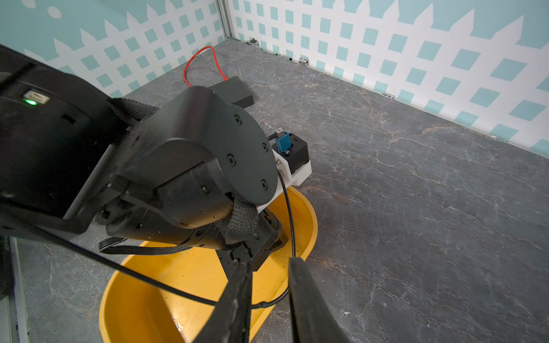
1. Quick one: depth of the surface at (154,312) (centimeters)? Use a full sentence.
From the viewpoint of this photo, the surface at (154,312) is 25.2cm away.
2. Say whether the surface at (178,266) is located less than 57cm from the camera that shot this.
yes
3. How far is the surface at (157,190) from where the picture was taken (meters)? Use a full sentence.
From the lens, the surface at (157,190) is about 0.114m away.
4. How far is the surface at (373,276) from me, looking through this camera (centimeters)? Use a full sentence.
The depth of the surface at (373,276) is 25.5cm.
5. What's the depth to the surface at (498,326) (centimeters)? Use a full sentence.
In this image, the depth of the surface at (498,326) is roughly 21.7cm.
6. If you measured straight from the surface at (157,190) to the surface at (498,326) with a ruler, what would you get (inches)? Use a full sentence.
The actual distance between the surface at (157,190) and the surface at (498,326) is close to 14.7in.
